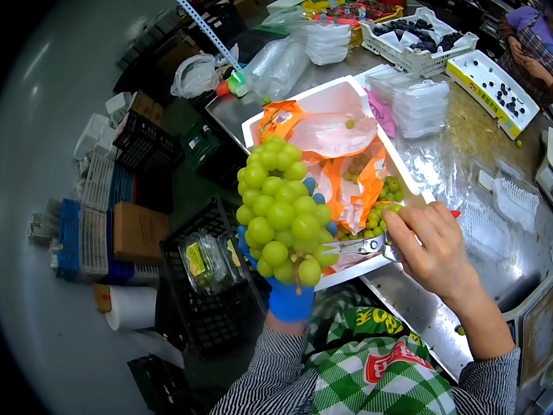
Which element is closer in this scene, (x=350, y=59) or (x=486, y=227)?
(x=486, y=227)

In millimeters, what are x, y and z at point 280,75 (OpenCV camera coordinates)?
(1, -503, 695)

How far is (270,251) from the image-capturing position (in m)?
0.199

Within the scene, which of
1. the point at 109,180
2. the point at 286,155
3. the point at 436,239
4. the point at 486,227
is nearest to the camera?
the point at 436,239

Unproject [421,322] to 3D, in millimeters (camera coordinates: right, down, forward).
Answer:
(378, 312, 403)

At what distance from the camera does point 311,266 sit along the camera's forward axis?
199 mm

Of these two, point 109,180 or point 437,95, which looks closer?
point 437,95

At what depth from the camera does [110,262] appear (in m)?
1.475

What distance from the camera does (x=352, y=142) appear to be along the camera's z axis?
50.3 centimetres

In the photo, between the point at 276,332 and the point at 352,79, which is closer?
the point at 276,332

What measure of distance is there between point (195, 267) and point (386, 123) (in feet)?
2.632

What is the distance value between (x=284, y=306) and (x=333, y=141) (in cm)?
48.6

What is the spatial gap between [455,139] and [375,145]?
1.034 ft

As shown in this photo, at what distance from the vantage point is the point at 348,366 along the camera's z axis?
0.205 metres

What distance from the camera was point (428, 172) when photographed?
0.500 meters

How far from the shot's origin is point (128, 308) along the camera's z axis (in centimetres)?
146.7

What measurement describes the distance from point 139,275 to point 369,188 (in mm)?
2290

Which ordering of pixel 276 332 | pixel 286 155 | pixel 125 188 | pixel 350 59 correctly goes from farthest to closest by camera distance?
pixel 125 188 > pixel 350 59 > pixel 276 332 > pixel 286 155

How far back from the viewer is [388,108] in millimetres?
556

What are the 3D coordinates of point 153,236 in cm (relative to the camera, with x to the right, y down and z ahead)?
(-129.1, 28.8, 191.7)

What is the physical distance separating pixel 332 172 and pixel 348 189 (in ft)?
0.215

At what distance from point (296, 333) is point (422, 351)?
0.862 ft

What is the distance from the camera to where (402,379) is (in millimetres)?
135
